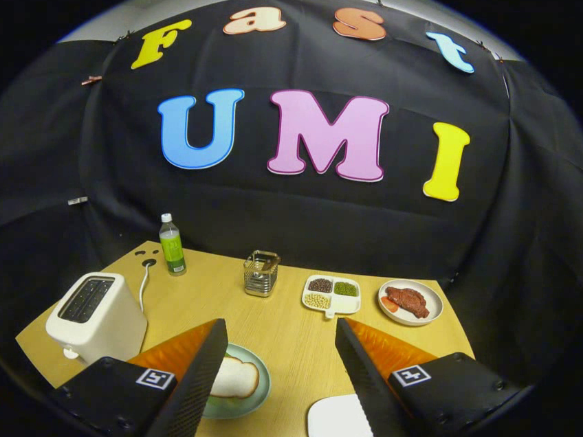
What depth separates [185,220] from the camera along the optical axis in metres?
0.783

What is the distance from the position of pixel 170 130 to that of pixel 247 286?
66.2 centimetres

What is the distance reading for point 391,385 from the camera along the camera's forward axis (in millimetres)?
60

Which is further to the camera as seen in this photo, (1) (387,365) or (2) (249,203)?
(2) (249,203)

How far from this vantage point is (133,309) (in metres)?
0.319

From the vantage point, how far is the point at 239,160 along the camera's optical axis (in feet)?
2.230

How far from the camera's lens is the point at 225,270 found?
0.656 m

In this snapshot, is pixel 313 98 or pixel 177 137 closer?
pixel 313 98

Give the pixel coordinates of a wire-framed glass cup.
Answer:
[260, 273]

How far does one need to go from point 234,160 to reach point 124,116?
0.599 metres

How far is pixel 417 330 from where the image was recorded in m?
0.425

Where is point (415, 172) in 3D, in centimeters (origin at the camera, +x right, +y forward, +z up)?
(38.7, 61.7, 17.3)

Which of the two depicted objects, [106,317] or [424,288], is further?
[424,288]

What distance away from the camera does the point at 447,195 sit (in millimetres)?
625

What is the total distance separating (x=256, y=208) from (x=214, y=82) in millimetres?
531

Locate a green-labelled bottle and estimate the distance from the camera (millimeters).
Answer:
(172, 244), 574 millimeters

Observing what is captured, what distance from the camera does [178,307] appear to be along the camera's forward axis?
46.4cm

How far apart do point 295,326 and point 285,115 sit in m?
0.652

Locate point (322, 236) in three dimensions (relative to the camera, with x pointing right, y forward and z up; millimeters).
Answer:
(103, 733, -65)
